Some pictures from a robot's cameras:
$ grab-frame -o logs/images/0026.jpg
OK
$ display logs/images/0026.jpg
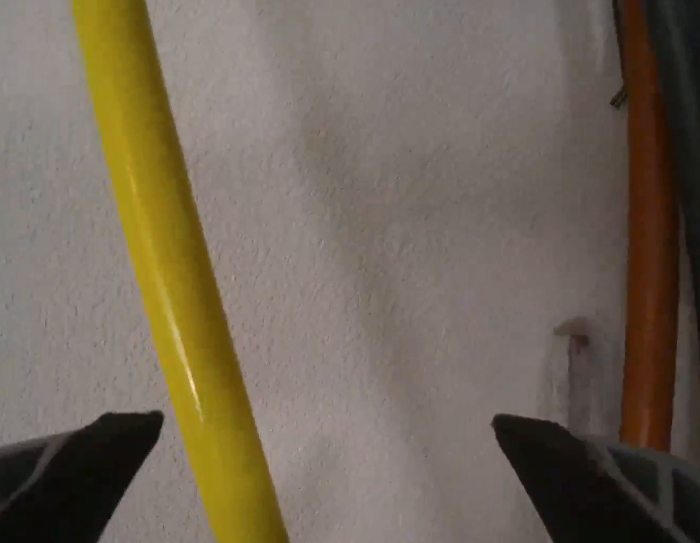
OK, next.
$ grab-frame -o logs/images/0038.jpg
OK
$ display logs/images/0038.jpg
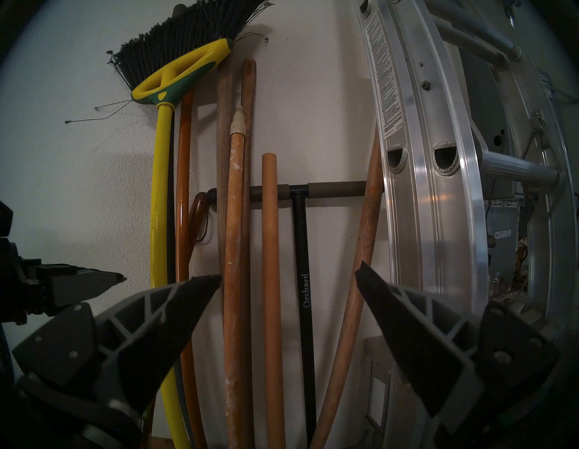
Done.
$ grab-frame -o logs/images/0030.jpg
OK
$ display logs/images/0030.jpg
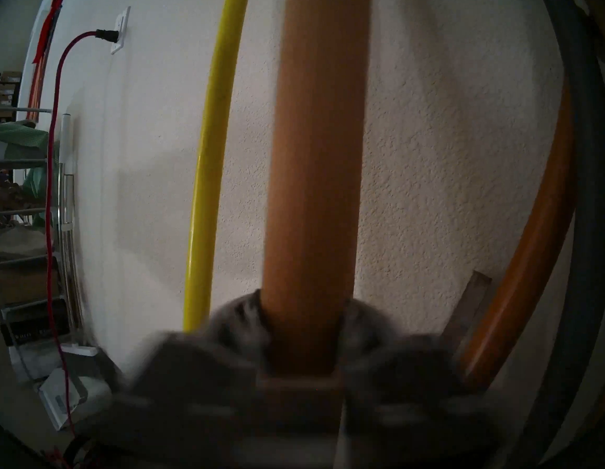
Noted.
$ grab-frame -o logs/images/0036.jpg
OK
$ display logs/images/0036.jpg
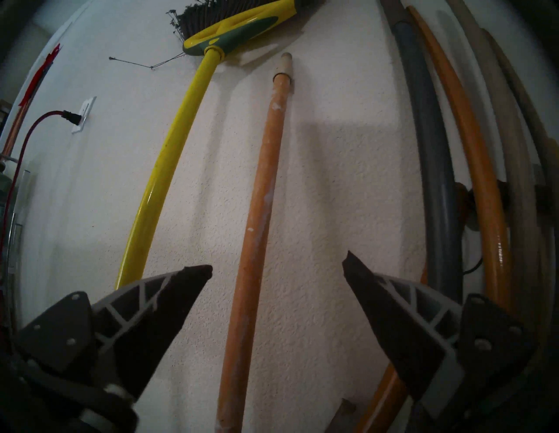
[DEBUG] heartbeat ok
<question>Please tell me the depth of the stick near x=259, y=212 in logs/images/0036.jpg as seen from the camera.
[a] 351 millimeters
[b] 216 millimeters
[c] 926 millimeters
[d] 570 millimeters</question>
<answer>b</answer>
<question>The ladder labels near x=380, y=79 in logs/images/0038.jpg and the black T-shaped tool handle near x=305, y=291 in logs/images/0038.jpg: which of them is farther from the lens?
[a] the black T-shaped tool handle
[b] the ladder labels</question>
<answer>a</answer>
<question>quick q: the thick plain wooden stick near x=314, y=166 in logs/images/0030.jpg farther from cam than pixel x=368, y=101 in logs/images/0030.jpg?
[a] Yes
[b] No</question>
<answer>b</answer>
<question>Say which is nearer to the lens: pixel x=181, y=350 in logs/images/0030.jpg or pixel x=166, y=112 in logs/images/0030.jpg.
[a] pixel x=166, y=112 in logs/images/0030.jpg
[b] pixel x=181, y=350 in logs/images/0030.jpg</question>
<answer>b</answer>
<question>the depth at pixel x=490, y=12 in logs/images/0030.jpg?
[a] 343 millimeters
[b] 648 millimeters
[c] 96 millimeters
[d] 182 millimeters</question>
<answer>d</answer>
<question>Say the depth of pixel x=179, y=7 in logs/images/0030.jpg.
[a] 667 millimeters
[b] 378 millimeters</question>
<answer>b</answer>
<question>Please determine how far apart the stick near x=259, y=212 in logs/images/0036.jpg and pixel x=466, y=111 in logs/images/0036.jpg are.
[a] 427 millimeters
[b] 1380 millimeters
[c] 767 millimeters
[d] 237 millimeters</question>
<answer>d</answer>
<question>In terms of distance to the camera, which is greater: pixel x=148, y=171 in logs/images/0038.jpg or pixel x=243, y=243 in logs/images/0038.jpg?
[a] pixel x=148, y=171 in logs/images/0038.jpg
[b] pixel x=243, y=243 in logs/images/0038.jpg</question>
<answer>a</answer>
